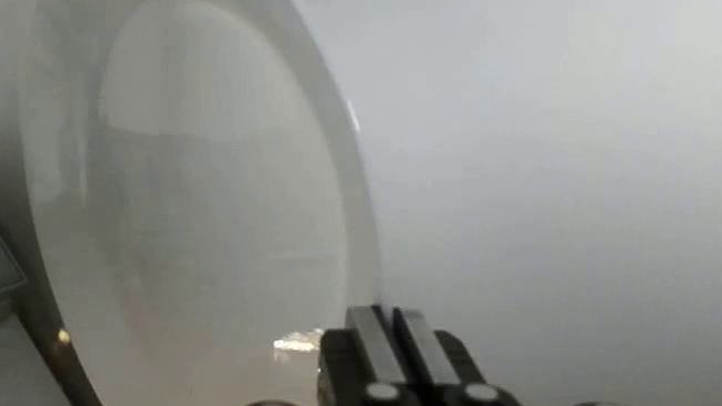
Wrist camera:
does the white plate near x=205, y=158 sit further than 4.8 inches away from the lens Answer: Yes.
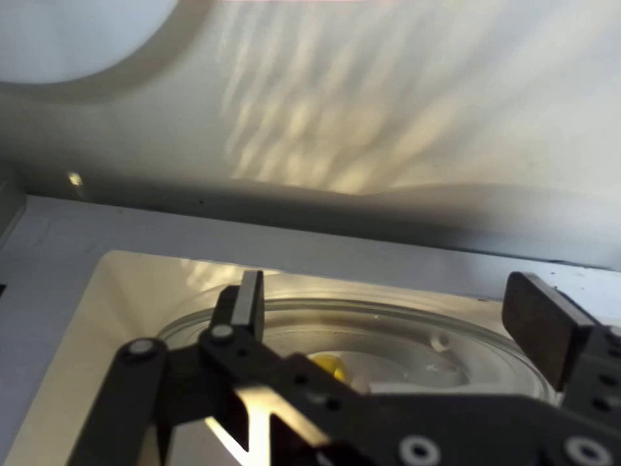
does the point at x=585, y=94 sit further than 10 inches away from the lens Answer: No.
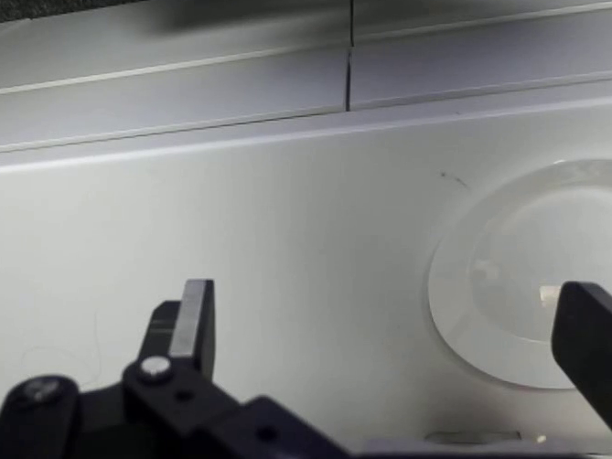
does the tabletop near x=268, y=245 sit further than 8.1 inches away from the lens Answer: Yes.
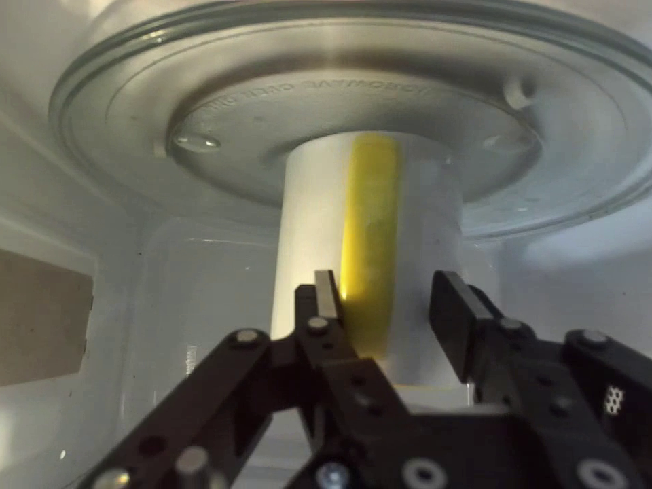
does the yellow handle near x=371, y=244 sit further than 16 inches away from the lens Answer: No.
